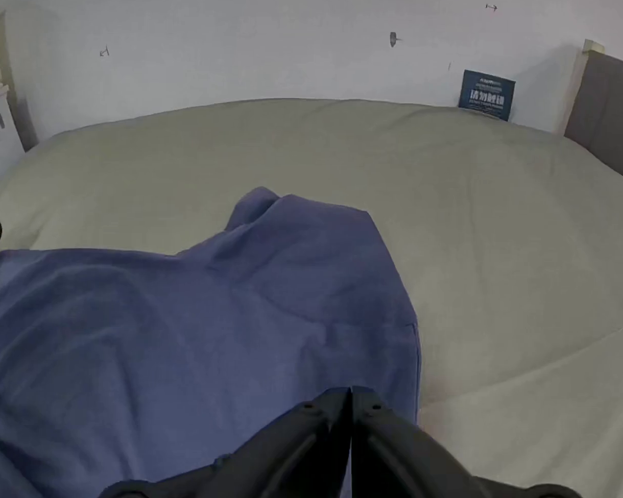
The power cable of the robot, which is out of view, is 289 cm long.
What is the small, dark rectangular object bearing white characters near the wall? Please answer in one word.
Sign
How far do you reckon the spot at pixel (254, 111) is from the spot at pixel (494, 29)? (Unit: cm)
72.1 centimetres.
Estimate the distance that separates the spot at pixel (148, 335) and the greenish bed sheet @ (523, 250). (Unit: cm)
38.4 centimetres.
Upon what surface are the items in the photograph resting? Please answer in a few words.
A surface covered with a greenish-beige sheet
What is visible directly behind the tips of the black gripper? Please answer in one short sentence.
A blue cloth is visible directly behind the tips of the gripper.
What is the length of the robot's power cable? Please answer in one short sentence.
The robot's power cable is 289 cm long.
